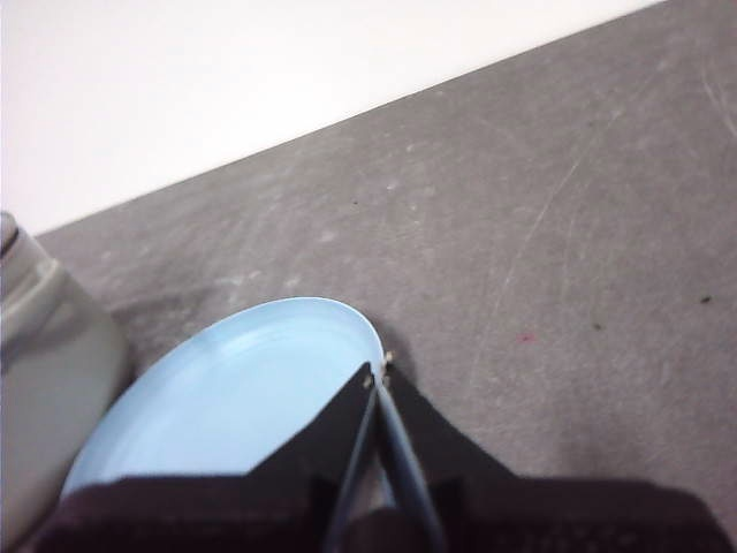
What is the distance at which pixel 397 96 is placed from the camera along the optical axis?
2.448 ft

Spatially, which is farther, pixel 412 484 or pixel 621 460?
pixel 621 460

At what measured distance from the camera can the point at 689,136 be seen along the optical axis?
38.3cm

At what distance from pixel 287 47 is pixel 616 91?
1.440 ft

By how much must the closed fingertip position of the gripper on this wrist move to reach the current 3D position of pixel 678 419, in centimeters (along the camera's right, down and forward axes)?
(12.7, 3.5, 8.7)

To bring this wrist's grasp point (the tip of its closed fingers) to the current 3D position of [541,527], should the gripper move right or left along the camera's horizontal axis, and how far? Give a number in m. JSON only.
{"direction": "right", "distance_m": 0.017}

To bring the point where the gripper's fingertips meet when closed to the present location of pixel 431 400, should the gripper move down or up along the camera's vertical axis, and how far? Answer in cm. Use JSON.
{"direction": "down", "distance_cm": 4.2}

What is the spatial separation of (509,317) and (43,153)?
0.834m

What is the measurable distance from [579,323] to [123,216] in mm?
729

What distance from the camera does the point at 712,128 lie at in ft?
1.243

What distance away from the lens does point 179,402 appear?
0.356 metres

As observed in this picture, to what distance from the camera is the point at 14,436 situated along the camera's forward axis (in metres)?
0.287

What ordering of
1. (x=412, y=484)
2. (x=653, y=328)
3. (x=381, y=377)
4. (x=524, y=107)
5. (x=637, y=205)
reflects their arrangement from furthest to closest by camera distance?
1. (x=524, y=107)
2. (x=637, y=205)
3. (x=653, y=328)
4. (x=381, y=377)
5. (x=412, y=484)

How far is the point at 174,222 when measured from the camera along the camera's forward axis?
0.680 metres

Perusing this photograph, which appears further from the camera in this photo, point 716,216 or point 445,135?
point 445,135

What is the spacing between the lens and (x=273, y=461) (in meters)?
0.083

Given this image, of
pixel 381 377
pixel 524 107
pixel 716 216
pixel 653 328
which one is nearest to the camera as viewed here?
pixel 381 377

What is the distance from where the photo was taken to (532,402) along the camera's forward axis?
10.06 inches

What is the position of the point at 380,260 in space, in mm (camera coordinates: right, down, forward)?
(2, -11, 413)

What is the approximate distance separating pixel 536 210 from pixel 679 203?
9.2 cm

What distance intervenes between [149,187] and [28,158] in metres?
0.192

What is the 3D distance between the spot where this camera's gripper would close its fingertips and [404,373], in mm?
175

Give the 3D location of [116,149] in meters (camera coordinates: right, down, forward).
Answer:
(-0.409, -0.198, 0.819)

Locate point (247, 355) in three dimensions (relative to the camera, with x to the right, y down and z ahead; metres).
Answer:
(-0.093, 0.058, 0.371)

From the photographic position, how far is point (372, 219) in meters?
0.475

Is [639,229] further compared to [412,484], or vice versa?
[639,229]

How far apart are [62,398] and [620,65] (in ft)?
1.858
